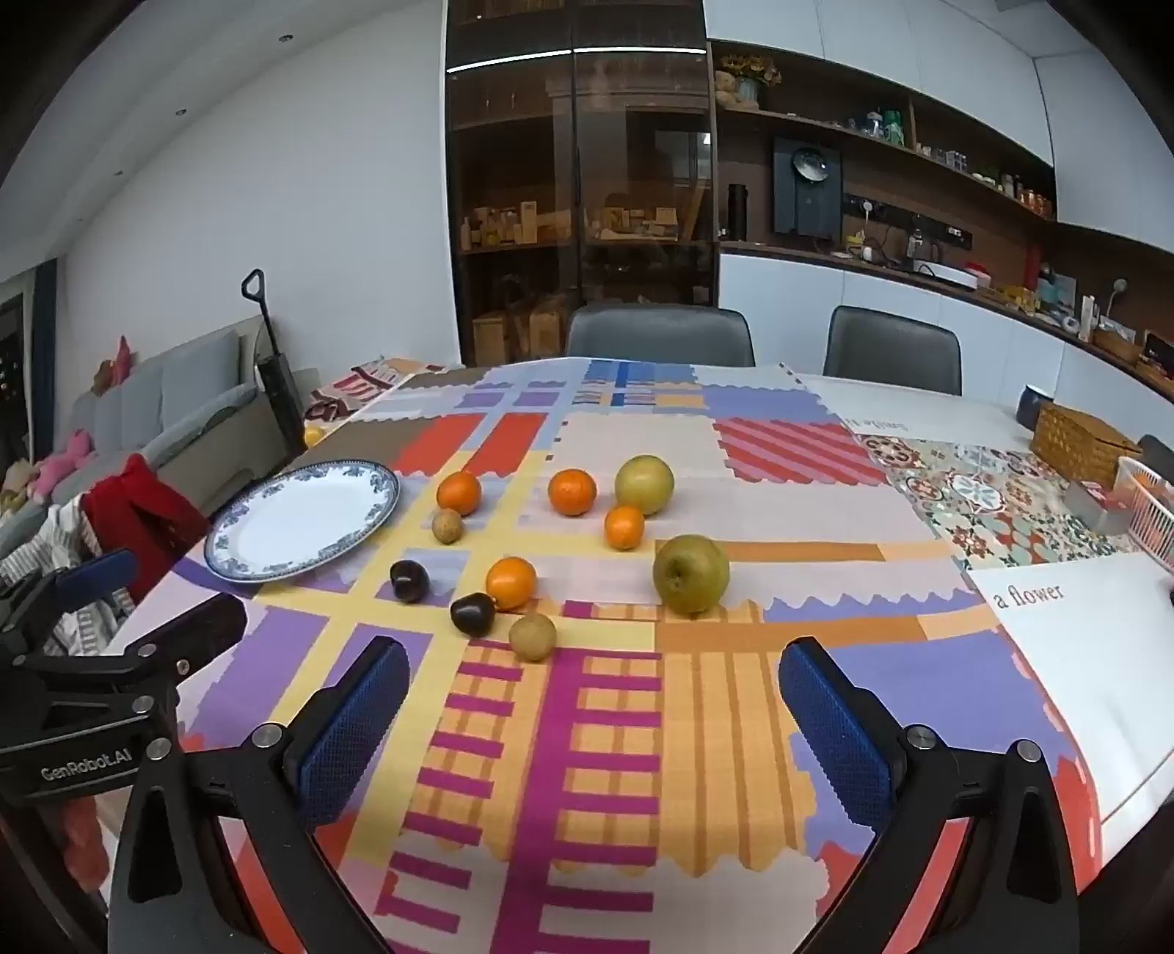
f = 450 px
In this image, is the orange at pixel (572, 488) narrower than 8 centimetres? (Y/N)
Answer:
Y
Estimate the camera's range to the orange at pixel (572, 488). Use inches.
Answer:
About 14.5 inches.
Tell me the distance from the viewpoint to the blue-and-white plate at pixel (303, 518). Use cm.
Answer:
Somewhere near 38.3 centimetres.
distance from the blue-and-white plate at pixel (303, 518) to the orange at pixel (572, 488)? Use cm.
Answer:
About 27.3 centimetres.
